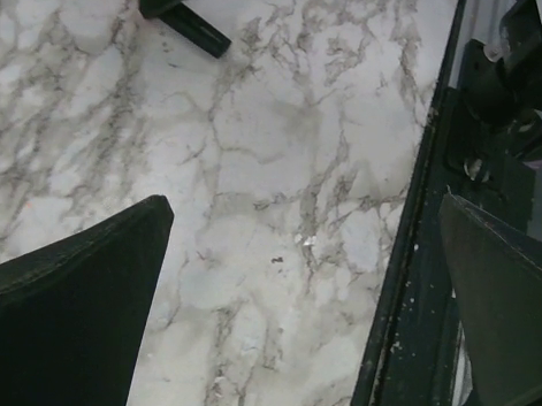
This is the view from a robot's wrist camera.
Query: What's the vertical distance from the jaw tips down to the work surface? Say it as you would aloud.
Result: Twenty-two centimetres.
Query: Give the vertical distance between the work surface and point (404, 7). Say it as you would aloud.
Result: Zero centimetres.
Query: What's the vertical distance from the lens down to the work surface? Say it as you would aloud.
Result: Thirty-five centimetres.
